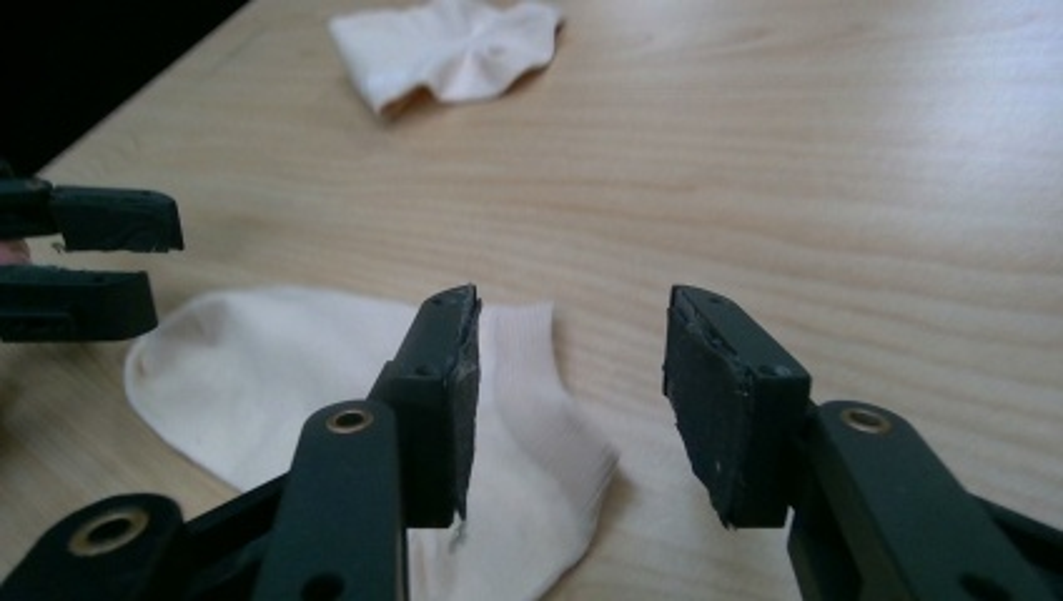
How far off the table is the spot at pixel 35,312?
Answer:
Its height is 5.1 centimeters.
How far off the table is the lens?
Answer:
It's 13.0 centimeters up.
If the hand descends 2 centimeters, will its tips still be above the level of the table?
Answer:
Yes.
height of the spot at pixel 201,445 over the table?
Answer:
Its height is 0.0 centimeters.
